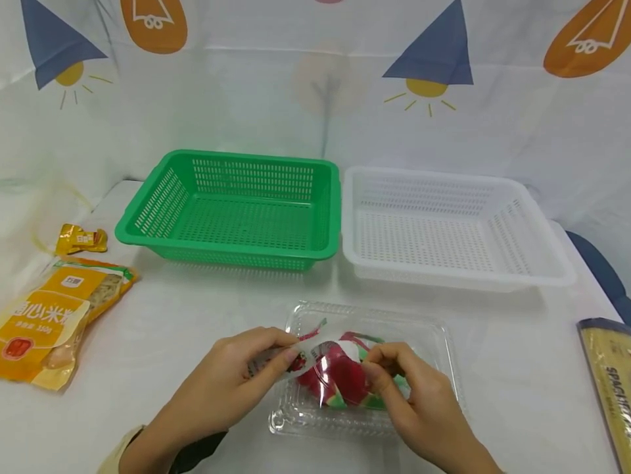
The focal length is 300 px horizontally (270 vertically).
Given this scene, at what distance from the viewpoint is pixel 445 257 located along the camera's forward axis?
1.945ft

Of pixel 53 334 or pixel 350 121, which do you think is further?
pixel 350 121

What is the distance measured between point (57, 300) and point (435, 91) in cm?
68.5

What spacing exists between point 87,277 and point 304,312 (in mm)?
361

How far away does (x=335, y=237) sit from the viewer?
483mm

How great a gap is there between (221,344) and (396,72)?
1.626ft

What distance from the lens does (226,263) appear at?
1.796 feet

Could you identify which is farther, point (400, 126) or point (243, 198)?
point (243, 198)

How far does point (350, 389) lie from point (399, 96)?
49.3cm

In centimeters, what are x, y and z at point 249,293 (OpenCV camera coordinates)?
(-11.2, 10.8, 50.7)

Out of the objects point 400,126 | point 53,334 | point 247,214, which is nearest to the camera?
point 53,334

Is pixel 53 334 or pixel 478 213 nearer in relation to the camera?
pixel 53 334

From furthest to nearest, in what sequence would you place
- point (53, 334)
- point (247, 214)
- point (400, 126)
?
point (247, 214), point (400, 126), point (53, 334)

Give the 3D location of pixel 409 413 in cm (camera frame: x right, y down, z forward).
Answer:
(7.7, 16.2, 25.2)

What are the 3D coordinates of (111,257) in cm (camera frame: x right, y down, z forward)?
(-37.0, 4.1, 52.6)

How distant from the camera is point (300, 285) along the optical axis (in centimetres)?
53.0

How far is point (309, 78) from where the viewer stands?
0.496m

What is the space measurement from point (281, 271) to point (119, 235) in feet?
0.881

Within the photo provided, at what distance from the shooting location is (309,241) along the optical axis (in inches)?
22.87

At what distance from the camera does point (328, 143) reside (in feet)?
1.926

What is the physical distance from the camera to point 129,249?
55.5 centimetres

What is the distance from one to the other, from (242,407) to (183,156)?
1.729 ft

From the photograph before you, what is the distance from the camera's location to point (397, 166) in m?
0.607
